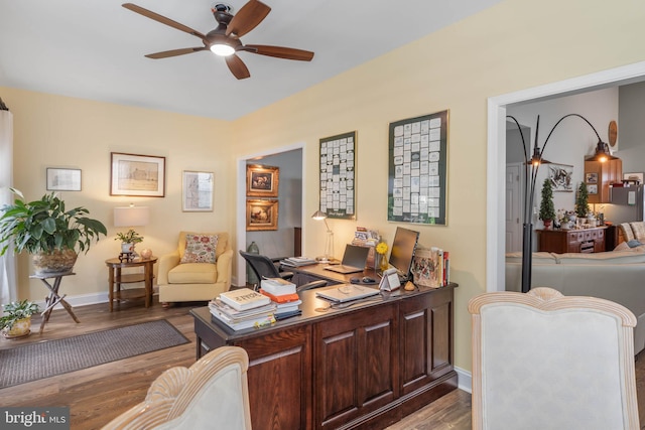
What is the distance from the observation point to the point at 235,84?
401 centimetres

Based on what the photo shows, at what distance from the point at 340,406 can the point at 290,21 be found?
2.73 meters

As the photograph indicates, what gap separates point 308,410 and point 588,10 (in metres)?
2.82

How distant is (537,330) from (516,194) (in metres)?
4.97

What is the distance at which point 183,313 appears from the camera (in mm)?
4371

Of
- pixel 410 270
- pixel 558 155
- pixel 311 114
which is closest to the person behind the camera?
pixel 410 270

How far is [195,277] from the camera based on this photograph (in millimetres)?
4539

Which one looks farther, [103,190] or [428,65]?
[103,190]

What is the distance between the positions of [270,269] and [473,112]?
2024 millimetres

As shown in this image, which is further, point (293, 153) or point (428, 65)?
point (293, 153)

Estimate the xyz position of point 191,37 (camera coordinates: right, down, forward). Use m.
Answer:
(-1.13, -1.53, 2.89)

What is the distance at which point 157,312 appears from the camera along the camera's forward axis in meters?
4.39

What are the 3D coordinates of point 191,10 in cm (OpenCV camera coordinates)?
(-96, -151, 246)

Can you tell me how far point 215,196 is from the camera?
582 centimetres

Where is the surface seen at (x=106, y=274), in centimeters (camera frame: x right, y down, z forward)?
(-314, 87, 486)

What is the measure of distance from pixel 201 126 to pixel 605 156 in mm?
6927

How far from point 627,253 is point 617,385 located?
8.52ft

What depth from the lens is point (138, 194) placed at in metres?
5.09

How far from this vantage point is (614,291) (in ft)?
9.32

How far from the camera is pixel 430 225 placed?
2.82 m

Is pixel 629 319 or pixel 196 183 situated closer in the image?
pixel 629 319

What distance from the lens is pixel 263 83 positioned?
396 centimetres

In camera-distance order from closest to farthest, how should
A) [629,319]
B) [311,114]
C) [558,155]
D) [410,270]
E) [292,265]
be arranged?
[629,319] → [410,270] → [292,265] → [311,114] → [558,155]
